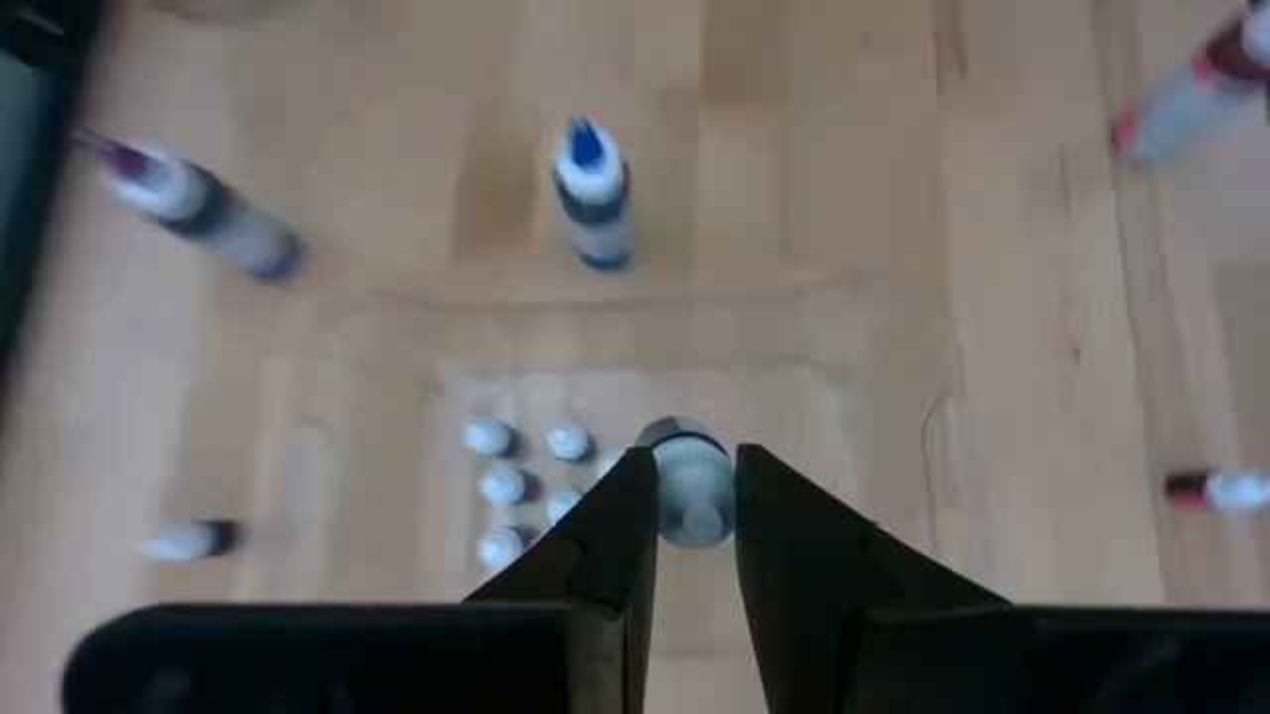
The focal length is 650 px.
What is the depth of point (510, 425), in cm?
33.9
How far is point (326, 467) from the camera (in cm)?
33.9
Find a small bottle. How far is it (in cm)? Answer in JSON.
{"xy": [161, 185], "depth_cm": 28.1}
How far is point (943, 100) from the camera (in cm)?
37.4
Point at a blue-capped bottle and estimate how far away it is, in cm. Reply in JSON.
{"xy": [592, 175], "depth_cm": 27.1}
